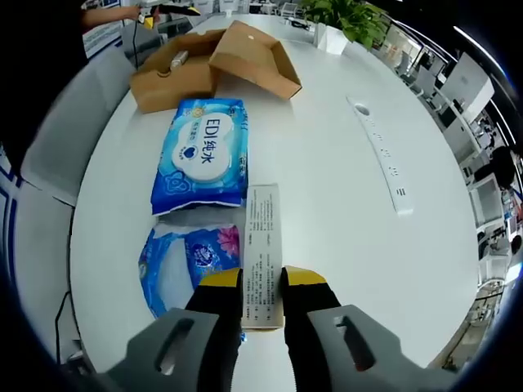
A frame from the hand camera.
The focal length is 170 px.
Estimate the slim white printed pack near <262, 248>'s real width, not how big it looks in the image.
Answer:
It's about 27 mm across.
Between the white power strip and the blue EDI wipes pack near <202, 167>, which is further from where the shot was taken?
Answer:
Farther: the white power strip
